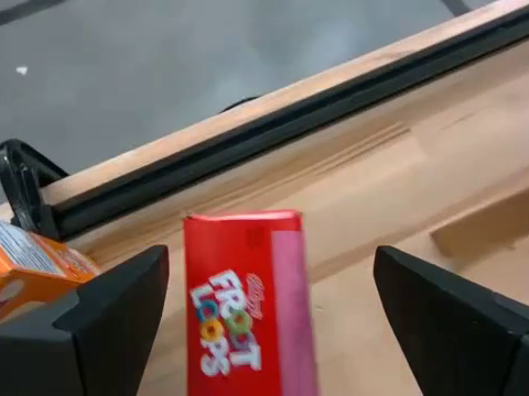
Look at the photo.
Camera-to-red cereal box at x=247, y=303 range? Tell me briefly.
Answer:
Roughly 101 millimetres.
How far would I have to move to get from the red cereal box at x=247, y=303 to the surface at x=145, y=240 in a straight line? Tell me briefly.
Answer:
My estimate is 152 millimetres.
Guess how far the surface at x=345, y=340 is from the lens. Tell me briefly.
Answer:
Somewhere near 220 millimetres.
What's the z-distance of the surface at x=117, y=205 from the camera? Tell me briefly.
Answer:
I'd say 229 millimetres.
